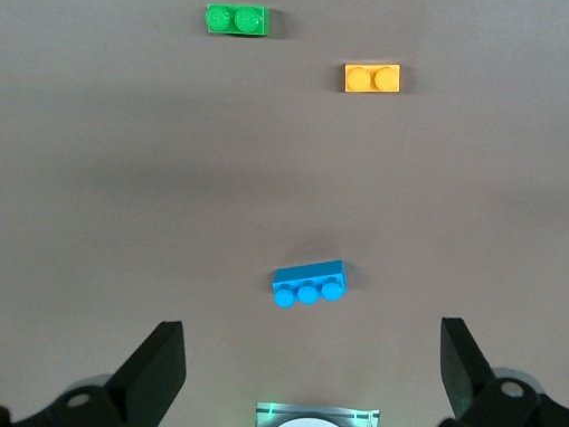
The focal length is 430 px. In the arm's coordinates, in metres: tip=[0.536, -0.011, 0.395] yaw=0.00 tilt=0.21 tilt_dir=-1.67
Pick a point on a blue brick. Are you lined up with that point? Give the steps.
Blue brick: pixel (307, 283)
Spot straight below the gripper: (340, 118)
Gap right in the image ≈ -0.046 m
Gap up in the image ≈ -0.214 m
Image right, in the arm's axes = (cos(yaw), sin(yaw)) = (cos(0.00), sin(0.00)) = (1.000, 0.000)
Image up, in the arm's axes = (-sin(yaw), cos(yaw)) = (0.000, 1.000)
Move = gap right × image right + gap up × image up = -0.046 × (1.000, 0.000) + (-0.214) × (0.000, 1.000) = (-0.046, -0.214) m
New position = tip + move = (0.536, -0.011) + (-0.046, -0.214) = (0.490, -0.225) m
Distance to move = √((-0.046)² + (-0.214)²) = 0.219 m
Lined up (within 0.02 m)? 0.219 ≥ 0.02, so no
